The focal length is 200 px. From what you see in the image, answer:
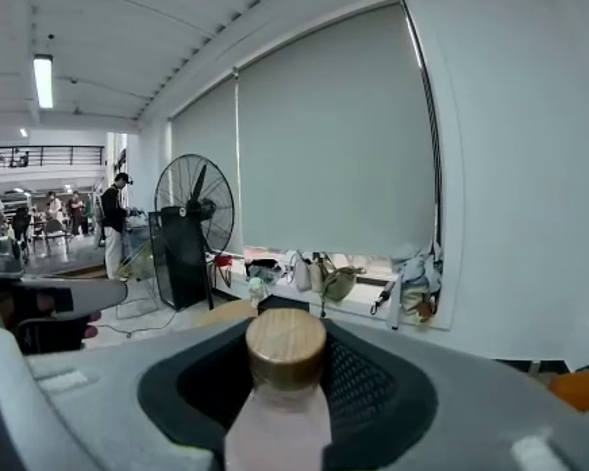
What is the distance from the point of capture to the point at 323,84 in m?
1.365

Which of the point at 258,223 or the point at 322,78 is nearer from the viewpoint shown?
the point at 322,78

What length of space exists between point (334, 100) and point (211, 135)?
1565mm

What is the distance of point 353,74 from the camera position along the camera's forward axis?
48.42 inches

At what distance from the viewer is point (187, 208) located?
1.293m

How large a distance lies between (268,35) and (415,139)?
1614 mm

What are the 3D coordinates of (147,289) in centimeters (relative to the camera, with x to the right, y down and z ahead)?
(-197.5, 76.3, 238.2)

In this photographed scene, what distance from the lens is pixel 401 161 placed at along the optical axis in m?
1.219

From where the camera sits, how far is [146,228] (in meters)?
2.652

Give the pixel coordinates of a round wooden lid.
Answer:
[287, 344]

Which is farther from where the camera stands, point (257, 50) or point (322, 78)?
point (257, 50)

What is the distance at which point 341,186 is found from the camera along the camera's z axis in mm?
1477

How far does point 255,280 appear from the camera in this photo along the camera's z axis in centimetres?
115.3

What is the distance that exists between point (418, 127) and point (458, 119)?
1.079ft

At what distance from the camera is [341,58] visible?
1.238m

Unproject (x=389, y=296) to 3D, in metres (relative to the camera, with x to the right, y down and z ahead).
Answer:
(0.638, 0.414, 1.285)

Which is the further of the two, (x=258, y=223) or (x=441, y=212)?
(x=258, y=223)

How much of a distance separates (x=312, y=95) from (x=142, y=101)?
10.149 feet
